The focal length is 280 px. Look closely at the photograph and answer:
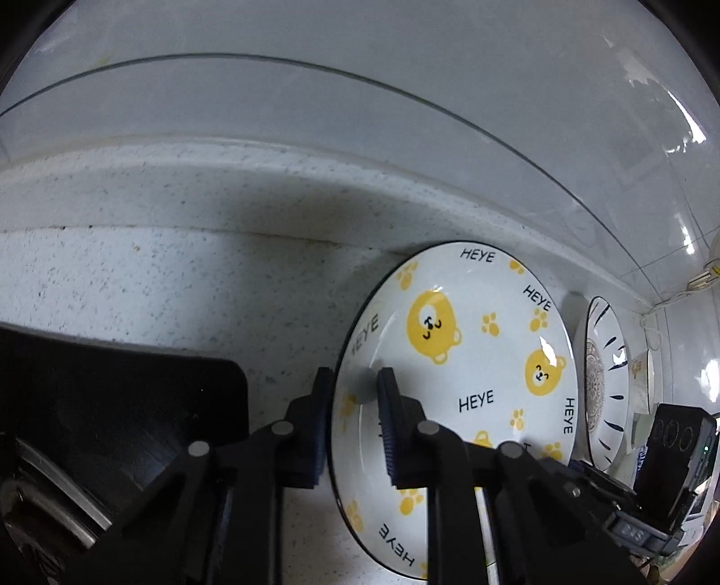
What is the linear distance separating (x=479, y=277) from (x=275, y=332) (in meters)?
0.123

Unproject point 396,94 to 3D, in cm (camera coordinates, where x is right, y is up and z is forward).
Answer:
(1.4, 7.2, 7.5)

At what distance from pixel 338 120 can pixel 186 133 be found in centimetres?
6.1

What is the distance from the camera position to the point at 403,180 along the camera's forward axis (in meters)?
0.114

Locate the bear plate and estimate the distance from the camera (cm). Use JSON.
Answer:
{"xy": [472, 360], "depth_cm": 16.1}

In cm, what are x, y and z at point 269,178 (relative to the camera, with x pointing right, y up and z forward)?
(-3.6, 5.0, 10.1)

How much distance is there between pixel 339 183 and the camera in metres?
0.108

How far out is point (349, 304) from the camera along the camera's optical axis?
142 mm

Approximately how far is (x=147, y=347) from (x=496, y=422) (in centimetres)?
20.7

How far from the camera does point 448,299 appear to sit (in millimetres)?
157

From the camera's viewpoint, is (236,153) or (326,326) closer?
(236,153)

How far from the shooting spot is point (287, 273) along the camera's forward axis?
13.3cm

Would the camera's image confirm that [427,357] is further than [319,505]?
Yes

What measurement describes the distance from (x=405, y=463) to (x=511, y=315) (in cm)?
14.5

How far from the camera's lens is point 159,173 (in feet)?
0.275

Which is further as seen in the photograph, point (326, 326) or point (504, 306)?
point (504, 306)

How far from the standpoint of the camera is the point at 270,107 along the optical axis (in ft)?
0.252

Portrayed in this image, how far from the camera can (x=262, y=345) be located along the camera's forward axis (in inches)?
4.69
